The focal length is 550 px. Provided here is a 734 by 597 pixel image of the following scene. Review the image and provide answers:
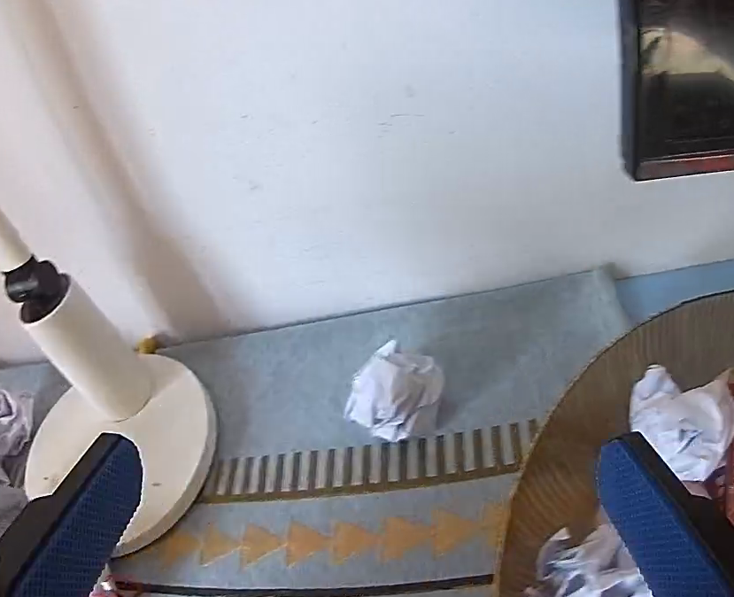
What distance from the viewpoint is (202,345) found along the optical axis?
374 millimetres

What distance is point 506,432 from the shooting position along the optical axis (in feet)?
0.89

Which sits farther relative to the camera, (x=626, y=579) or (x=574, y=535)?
(x=574, y=535)

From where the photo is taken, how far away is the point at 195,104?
0.26m

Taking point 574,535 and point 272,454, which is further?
point 272,454

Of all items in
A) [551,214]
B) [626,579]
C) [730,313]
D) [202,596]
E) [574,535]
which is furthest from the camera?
[551,214]

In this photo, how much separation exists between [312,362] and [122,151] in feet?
0.56

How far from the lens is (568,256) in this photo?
0.31 m

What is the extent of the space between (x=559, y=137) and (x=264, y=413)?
0.23m

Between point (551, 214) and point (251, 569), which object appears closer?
point (251, 569)

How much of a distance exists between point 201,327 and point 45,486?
15.9 centimetres

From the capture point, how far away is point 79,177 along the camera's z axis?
28.7cm

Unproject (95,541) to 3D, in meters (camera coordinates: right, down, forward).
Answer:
(-0.047, 0.043, 0.080)

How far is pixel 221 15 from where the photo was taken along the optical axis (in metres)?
0.22

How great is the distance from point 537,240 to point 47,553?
29.2 cm

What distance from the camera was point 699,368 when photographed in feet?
0.70

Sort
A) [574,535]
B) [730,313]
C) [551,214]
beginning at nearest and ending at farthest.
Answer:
[574,535], [730,313], [551,214]

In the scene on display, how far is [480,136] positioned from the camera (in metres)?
0.26

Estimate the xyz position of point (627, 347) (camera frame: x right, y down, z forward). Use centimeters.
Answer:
(10.7, 2.1, 20.7)

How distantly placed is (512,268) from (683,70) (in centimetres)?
19.7

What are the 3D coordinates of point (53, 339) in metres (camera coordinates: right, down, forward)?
(-0.179, 0.025, 0.275)

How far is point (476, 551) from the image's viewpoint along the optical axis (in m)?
0.23

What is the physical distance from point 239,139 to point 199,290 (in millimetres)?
118
